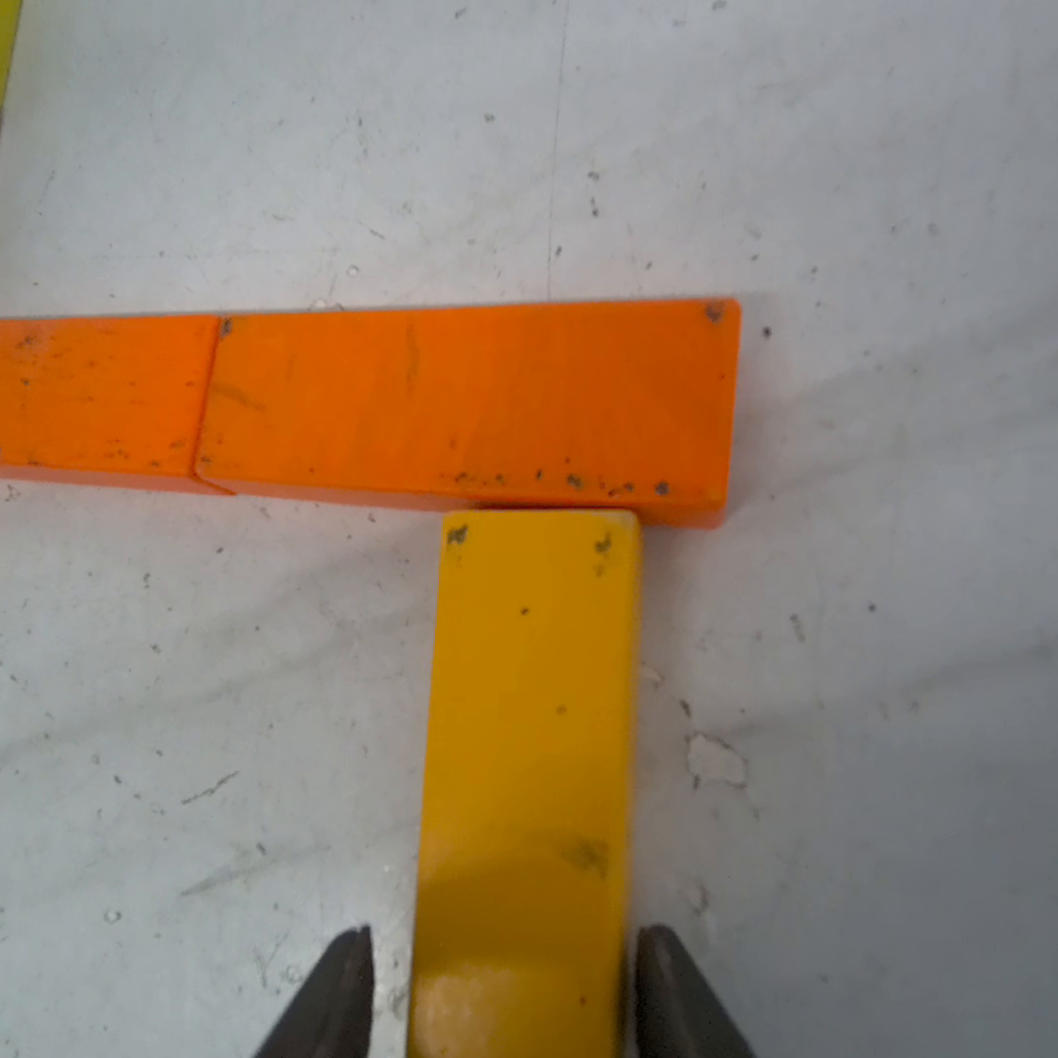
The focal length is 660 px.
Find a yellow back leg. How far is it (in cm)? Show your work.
Location: (530, 715)
Edge pixels: (419, 840), (630, 851)
Apparent size = √((630 − 419)² + (851 − 840)²) = 211 px
Real size ≈ 2.7 cm
Distance from the camera = focal length × real size / apparent size = 660 × 2.7 / 211 = 8.4 cm
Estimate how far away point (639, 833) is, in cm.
9.6
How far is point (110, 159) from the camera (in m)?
0.141
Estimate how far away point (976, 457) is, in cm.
8.9
